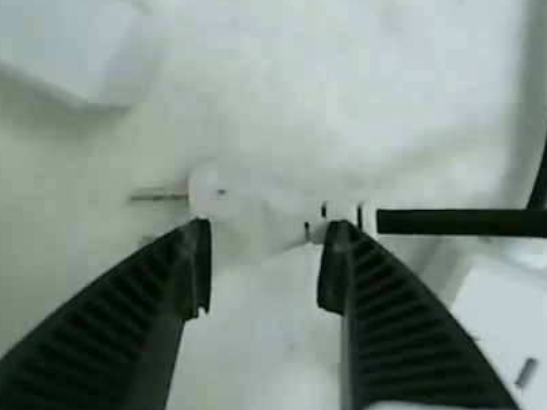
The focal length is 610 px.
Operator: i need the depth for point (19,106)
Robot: 15.2 centimeters or so.
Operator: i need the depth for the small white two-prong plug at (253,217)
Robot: 14.8 centimeters or so.
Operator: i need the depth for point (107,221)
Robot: 15.6 centimeters or so.
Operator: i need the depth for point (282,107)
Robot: 14.1 centimeters or so.
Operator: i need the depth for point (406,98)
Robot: 13.6 centimeters or so.
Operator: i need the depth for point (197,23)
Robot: 13.8 centimeters or so.
